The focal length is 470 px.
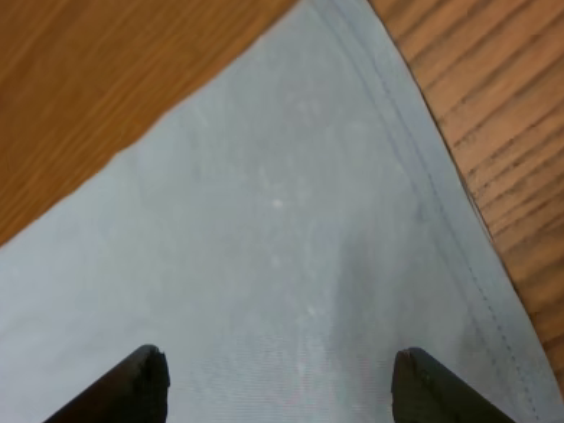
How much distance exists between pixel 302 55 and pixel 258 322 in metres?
0.103

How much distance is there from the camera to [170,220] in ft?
0.660

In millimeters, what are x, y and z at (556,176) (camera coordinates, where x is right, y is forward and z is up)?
(82, 139, 10)

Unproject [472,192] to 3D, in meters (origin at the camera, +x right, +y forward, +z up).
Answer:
(0.061, 0.149, 0.006)

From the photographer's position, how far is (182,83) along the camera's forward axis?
0.197 metres

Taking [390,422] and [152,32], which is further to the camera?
[152,32]

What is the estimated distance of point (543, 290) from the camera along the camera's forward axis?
0.462ft

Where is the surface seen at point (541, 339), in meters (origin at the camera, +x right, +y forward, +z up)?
(0.078, 0.141, -0.039)

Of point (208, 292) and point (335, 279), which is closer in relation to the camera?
point (335, 279)

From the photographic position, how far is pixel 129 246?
212 mm

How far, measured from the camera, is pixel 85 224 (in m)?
0.223

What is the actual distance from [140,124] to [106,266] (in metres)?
0.068

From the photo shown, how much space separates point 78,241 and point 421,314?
0.161m

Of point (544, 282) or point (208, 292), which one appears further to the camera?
point (208, 292)

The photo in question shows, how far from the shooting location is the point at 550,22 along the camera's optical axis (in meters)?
0.138

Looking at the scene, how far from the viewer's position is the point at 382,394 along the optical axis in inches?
6.41

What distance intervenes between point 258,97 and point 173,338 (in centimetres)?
10.7

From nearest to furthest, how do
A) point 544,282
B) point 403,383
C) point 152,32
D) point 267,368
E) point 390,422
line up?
point 403,383
point 544,282
point 390,422
point 267,368
point 152,32

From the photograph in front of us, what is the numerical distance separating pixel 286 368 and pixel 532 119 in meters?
0.121

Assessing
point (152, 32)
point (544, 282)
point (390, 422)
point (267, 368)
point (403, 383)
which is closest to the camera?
point (403, 383)

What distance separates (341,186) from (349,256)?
25mm

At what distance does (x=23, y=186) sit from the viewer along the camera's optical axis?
242 millimetres

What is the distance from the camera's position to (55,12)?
231mm
